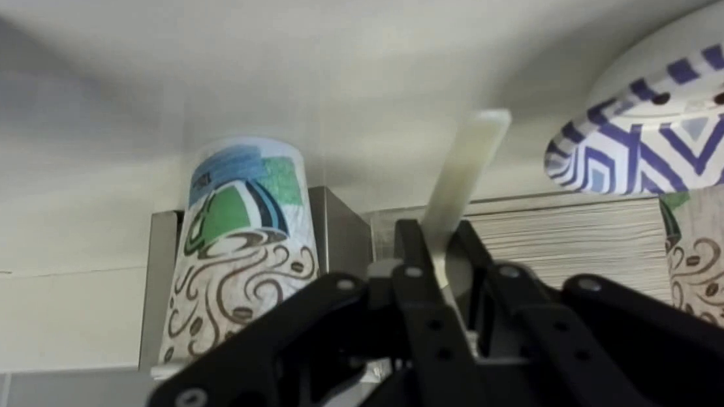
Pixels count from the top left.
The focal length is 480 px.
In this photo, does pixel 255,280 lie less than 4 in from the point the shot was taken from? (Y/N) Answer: N
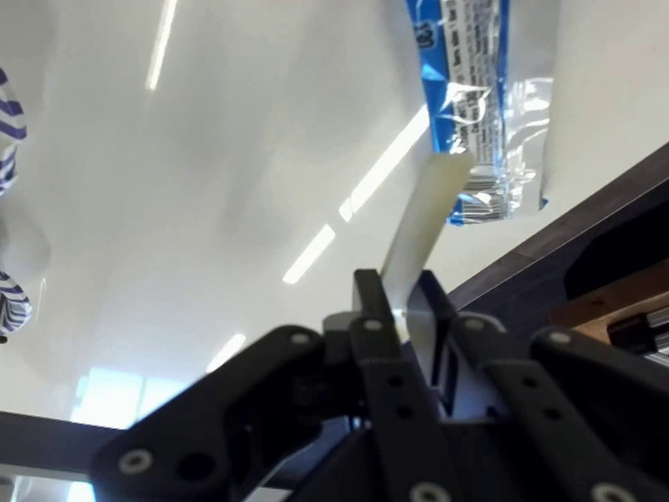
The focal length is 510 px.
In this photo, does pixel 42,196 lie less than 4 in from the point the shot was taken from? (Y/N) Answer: N
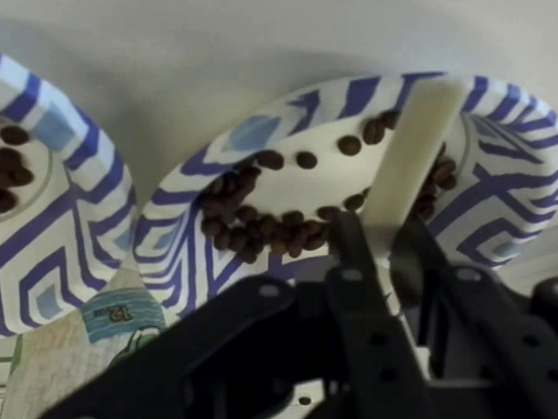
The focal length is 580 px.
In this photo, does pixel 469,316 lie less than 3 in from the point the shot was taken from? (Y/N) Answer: N
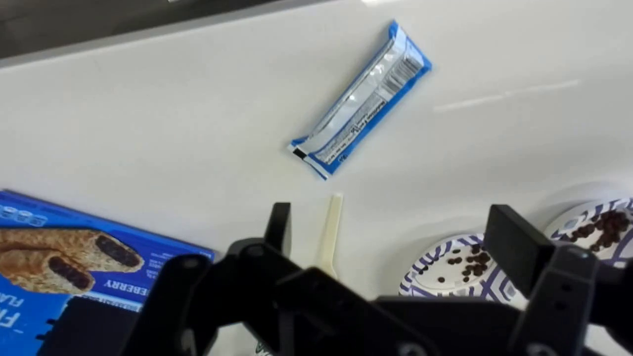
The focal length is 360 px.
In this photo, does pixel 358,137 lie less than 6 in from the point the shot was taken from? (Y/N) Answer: N
